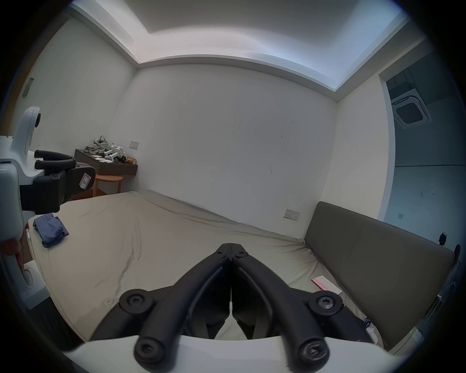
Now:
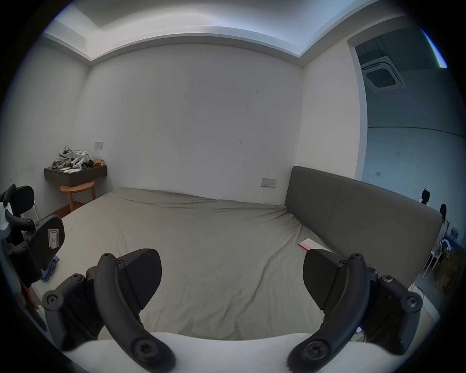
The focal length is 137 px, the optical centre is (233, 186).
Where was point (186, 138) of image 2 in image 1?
[219, 158]
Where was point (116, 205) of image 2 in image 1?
[140, 205]
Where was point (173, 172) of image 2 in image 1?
[201, 187]
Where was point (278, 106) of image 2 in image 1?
[311, 139]
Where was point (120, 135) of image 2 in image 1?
[157, 141]
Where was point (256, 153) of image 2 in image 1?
[285, 183]
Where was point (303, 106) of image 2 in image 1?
[335, 142]
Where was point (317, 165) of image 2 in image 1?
[343, 202]
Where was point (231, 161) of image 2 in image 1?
[259, 188]
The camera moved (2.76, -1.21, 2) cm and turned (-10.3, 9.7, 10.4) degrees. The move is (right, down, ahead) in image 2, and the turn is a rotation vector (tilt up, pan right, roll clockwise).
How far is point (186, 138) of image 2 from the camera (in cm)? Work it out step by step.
Match in image 1: (219, 158)
Lens distortion: small
Without the rotation = (219, 158) rotated by (10.3, -9.7, -10.4) degrees = (186, 135)
Parallax in y = 135 − 138 = -3 px, too small to triangulate
Depth by eye ≈ 130.9 cm
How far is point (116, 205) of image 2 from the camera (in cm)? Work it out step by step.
Match in image 1: (140, 205)
Lens distortion: too large to triangulate
Depth by eye ≈ 89.3 cm
